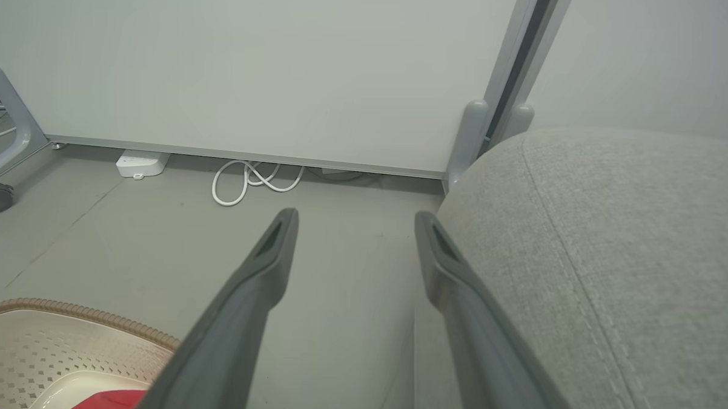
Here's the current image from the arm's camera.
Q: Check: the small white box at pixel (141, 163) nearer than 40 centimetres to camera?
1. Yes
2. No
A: 2. No
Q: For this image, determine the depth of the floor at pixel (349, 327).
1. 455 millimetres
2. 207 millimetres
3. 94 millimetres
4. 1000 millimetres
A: 1. 455 millimetres
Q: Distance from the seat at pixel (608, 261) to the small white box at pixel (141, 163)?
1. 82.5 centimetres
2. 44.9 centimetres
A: 1. 82.5 centimetres
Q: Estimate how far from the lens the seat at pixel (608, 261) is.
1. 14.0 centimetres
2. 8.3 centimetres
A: 1. 14.0 centimetres
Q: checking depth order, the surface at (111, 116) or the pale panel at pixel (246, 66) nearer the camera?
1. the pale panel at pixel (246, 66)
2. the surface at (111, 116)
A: 1. the pale panel at pixel (246, 66)
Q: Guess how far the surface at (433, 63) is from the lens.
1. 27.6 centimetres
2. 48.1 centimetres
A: 2. 48.1 centimetres
